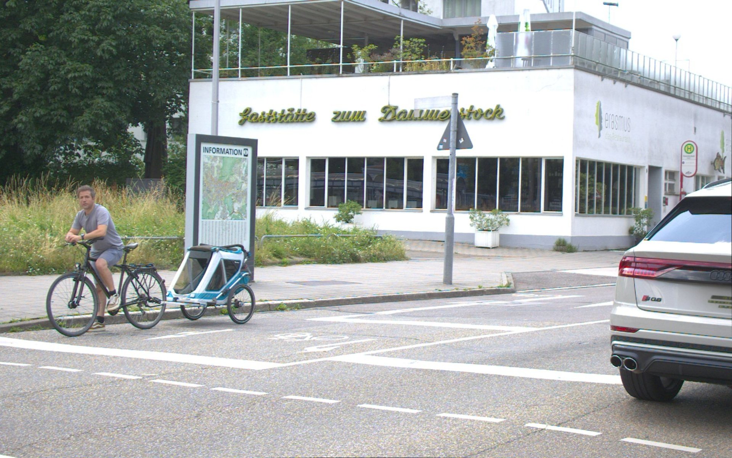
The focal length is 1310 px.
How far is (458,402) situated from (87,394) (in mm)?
2844

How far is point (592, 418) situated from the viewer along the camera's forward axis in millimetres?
9066

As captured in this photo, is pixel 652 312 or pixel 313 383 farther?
pixel 313 383

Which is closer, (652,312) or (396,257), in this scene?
(652,312)

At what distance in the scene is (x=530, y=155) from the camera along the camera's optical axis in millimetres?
35957

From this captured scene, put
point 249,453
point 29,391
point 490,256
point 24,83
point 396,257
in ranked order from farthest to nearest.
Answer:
point 24,83 > point 490,256 > point 396,257 > point 29,391 > point 249,453

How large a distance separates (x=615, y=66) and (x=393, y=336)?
81.9 feet

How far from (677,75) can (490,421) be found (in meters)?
35.5

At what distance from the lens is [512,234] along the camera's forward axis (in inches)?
1419

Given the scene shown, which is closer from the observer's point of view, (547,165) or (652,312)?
(652,312)

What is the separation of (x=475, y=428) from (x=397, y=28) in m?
37.5

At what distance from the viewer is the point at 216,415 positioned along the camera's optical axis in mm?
9077

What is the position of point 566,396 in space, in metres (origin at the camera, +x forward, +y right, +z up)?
(10.03, 1.56, -1.31)

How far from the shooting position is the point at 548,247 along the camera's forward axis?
35.5 metres

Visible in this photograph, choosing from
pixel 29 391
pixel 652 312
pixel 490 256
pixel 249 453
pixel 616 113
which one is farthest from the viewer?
pixel 616 113

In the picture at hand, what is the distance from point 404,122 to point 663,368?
98.0ft

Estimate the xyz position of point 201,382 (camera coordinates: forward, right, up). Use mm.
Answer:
(10802, -1345, -1299)

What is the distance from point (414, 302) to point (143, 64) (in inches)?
986

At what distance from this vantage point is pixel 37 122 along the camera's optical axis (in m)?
42.5

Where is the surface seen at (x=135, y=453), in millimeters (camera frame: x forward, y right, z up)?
(7826, -1364, -1363)

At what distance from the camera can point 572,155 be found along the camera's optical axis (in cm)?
3520

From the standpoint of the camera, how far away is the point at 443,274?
2531cm

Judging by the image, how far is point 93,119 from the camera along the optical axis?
40084mm
